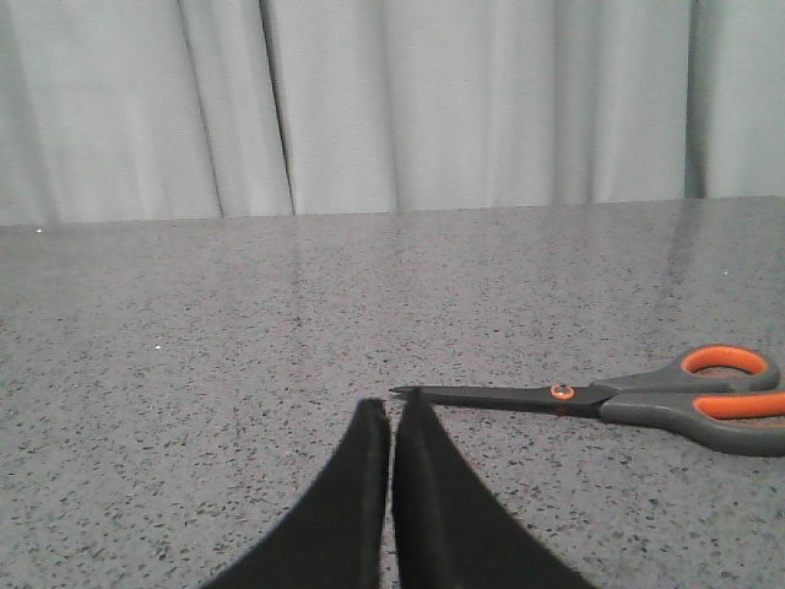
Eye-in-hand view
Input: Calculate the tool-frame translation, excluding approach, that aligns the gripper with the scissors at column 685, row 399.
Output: right by 13.3 cm / down by 7.8 cm
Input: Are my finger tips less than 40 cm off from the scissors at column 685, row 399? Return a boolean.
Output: true
